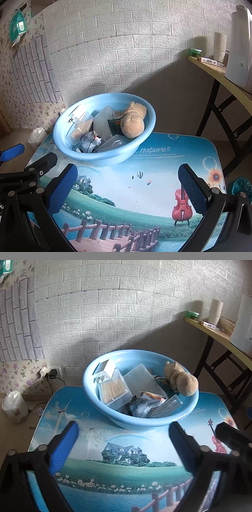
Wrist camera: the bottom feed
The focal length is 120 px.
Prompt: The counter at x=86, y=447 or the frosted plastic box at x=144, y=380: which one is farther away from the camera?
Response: frosted plastic box

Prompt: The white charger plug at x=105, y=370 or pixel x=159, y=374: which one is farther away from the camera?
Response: pixel x=159, y=374

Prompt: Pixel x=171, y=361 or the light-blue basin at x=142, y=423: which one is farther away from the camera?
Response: pixel x=171, y=361

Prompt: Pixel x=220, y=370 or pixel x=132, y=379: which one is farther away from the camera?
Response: pixel x=220, y=370

